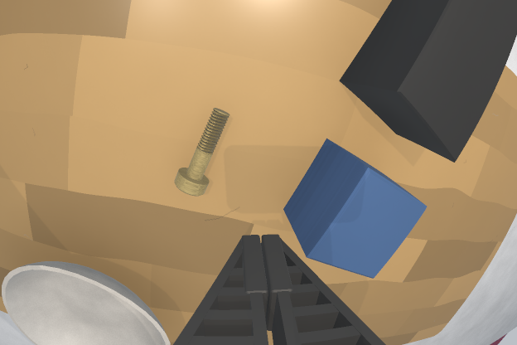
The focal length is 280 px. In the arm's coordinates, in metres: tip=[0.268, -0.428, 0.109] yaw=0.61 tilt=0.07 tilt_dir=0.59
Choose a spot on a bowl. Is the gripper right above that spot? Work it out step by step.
Bowl: pixel (84, 319)
Going straight down, the gripper lands at: (246, 205)
Offset right in the image ≈ -0.119 m
Offset up in the image ≈ -0.094 m
Image right, in the arm's axes = (cos(yaw), sin(yaw)) = (cos(0.61), sin(0.61)) = (0.820, 0.573)
Image up, in the arm's axes = (-sin(yaw), cos(yaw)) = (-0.573, 0.820)
Move = offset right · image right + offset up · image up = -0.119 · (0.820, 0.573) + (-0.094) · (-0.573, 0.820) = (-0.044, -0.145) m
Target = tip + move = (0.268, -0.428) + (-0.044, -0.145) = (0.224, -0.573) m
Distance to move = √((-0.044)² + (-0.145)²) = 0.152 m
Lined up (within 0.02 m)? 0.152 ≥ 0.02, so no
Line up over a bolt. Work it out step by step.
Bolt: pixel (202, 157)
Going straight down, the gripper lands at: (246, 205)
Offset right in the image ≈ -0.020 m
Offset up in the image ≈ 0.030 m
Image right, in the arm's axes = (cos(yaw), sin(yaw)) = (cos(0.61), sin(0.61)) = (0.820, 0.573)
Image up, in the arm's axes = (-sin(yaw), cos(yaw)) = (-0.573, 0.820)
Move = offset right · image right + offset up · image up = -0.020 · (0.820, 0.573) + 0.030 · (-0.573, 0.820) = (-0.034, 0.013) m
Target = tip + move = (0.268, -0.428) + (-0.034, 0.013) = (0.234, -0.415) m
Distance to move = √((-0.034)² + 0.013²) = 0.036 m
Lined up before moving (within 0.02 m)? 0.036 ≥ 0.02, so no
